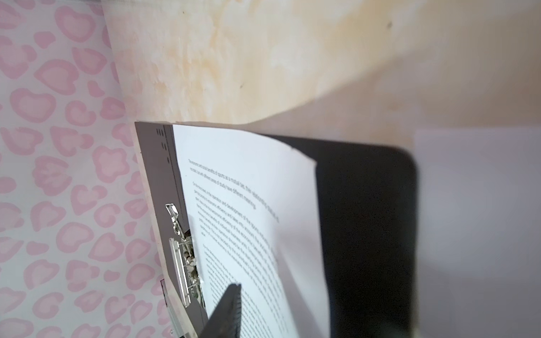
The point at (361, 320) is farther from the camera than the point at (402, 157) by 2.4 centimeters.
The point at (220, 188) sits 16.6 centimeters from the camera.
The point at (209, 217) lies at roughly 19.7 centimeters from the camera.
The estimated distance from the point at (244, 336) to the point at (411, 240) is 17.4 centimeters.
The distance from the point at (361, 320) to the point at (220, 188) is 11.2 centimeters.
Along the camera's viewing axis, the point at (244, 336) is 19.0 centimeters out.
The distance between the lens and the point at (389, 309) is 7.3 centimeters.
